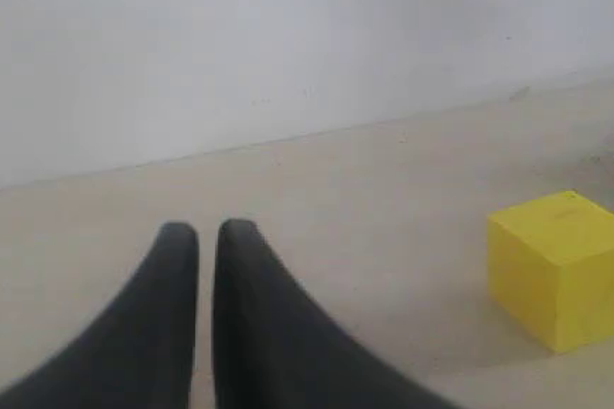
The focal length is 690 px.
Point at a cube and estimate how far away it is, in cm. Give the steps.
Pixel: (569, 268)
Endpoints: (569, 191), (569, 350)
Size in the image = 350 − 191 = 159 px
Physical size ≈ 9.4 cm
Depth = focal length × physical size ÷ size in the image = 690 × 9.4 ÷ 159 = 40.8 cm
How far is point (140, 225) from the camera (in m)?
0.585
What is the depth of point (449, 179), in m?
0.599
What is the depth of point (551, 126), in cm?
66.5
